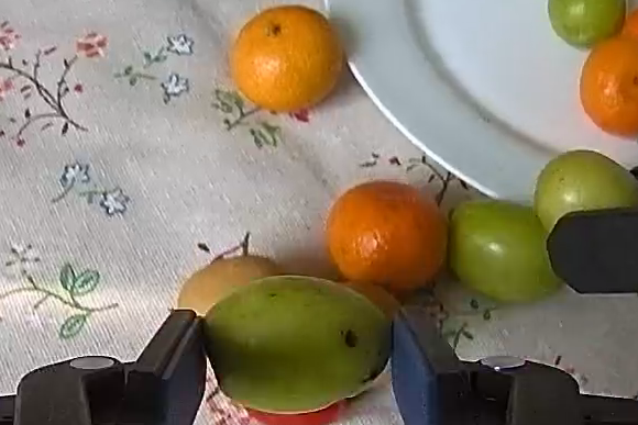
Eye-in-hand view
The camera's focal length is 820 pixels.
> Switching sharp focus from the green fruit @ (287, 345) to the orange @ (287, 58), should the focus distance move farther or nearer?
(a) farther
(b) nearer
a
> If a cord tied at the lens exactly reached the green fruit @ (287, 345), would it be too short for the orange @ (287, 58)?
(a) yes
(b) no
a
